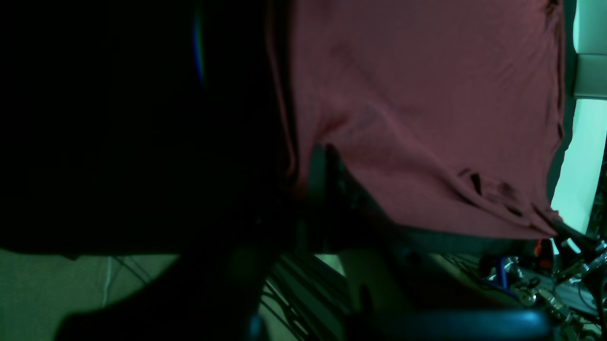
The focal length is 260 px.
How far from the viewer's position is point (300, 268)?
14.33 inches

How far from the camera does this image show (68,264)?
687 millimetres

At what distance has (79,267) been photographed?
702mm

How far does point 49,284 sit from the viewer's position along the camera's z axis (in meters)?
0.671

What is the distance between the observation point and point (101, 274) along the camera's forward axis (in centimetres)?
73.1

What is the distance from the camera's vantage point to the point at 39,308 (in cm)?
66.8

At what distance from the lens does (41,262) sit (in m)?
0.657

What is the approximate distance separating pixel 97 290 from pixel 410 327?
0.980 m

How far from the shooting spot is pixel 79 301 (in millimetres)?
714

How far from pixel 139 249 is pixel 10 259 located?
0.840 meters

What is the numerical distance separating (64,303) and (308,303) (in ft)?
2.569

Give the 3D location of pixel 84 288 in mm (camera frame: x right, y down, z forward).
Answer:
(-630, 325, 714)

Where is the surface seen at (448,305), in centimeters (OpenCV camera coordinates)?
(2.8, 2.6, 5.1)

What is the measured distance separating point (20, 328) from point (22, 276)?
0.481 feet

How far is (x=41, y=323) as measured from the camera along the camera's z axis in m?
0.675

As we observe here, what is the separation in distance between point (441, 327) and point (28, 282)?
39.08 inches

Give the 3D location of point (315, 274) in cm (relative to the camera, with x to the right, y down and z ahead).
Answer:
(0.9, 13.8, 35.0)
